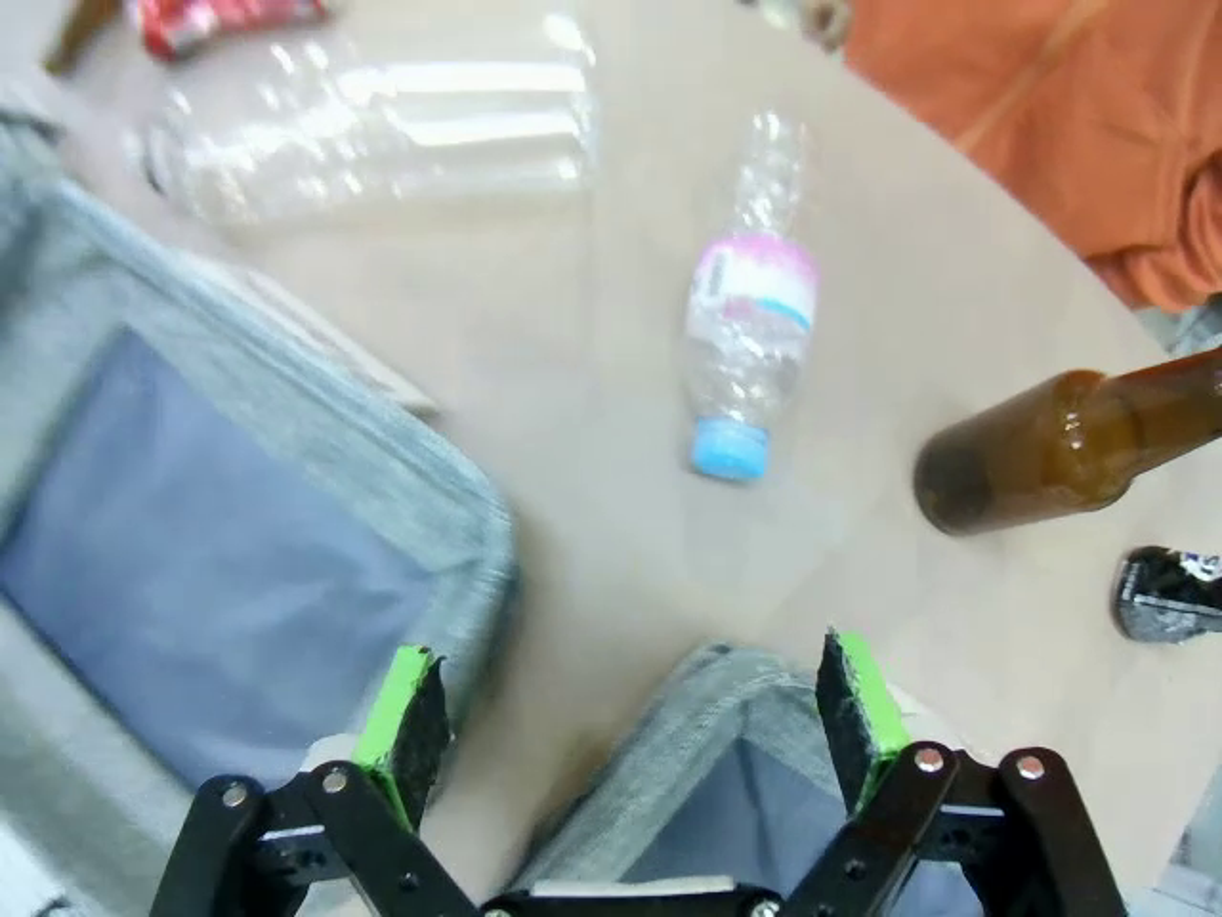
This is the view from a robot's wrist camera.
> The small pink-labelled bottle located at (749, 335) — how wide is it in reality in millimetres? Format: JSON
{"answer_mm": 54}
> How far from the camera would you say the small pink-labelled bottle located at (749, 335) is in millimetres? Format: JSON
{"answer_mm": 279}
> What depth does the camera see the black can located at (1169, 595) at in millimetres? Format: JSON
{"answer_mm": 280}
